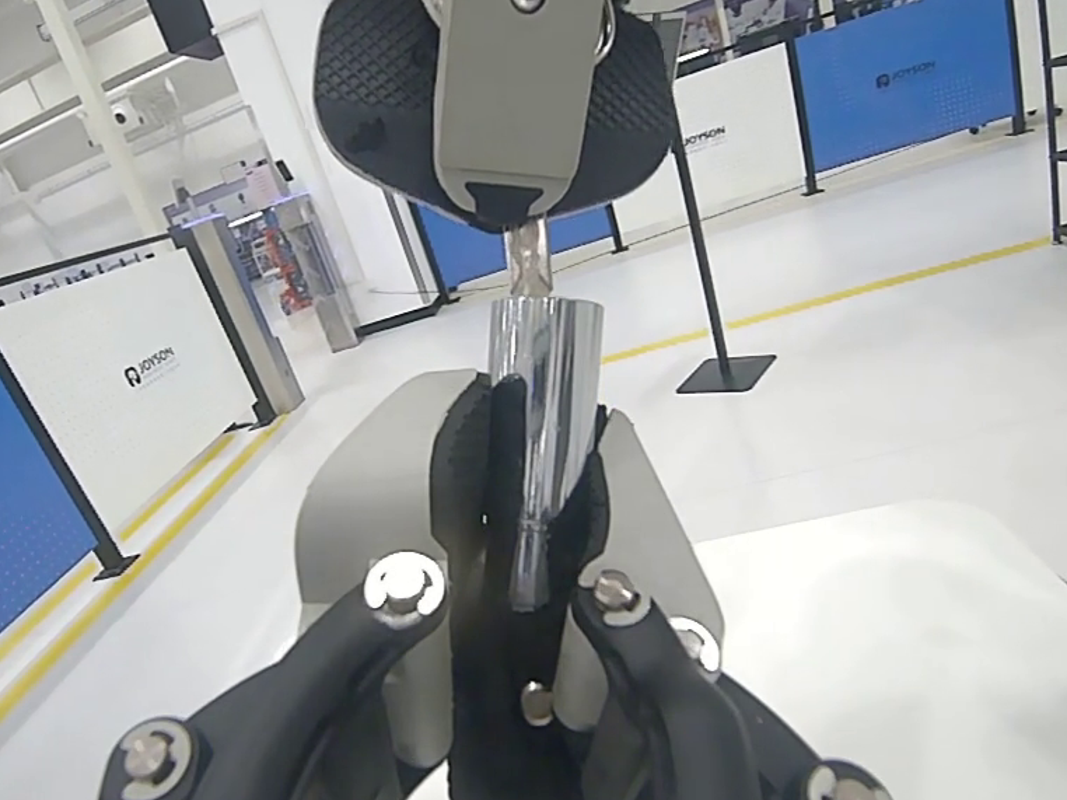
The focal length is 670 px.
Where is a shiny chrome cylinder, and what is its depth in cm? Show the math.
Location: (546, 341)
Opposite edges: (534, 608), (548, 296)
Size in the image = √((548 − 534)² + (608 − 296)²) = 312 px
Real size ≈ 4.9 cm
Depth = focal length × real size / size in the image = 670 × 4.9 / 312 = 10.5 cm
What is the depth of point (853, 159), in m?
4.668
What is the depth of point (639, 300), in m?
3.710
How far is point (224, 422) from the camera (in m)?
3.647
